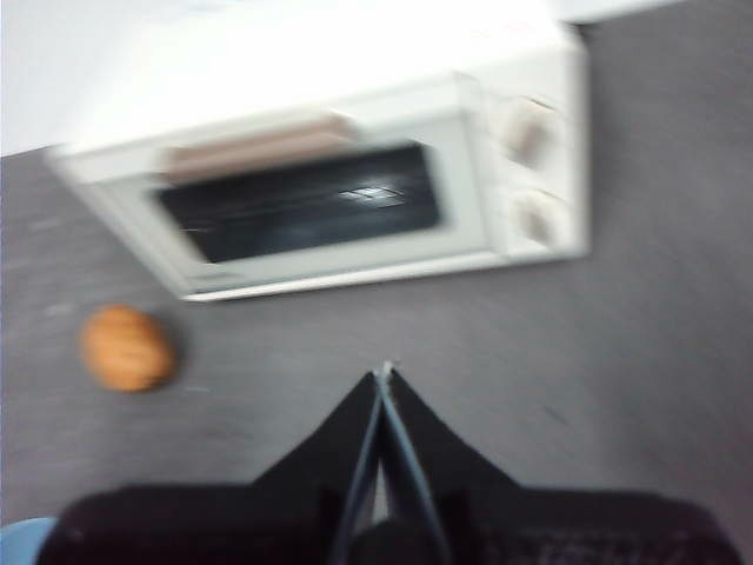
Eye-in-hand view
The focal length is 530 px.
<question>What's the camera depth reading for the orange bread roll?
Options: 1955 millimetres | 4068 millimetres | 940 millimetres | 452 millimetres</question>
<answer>452 millimetres</answer>
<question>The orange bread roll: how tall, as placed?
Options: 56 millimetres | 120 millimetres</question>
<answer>56 millimetres</answer>
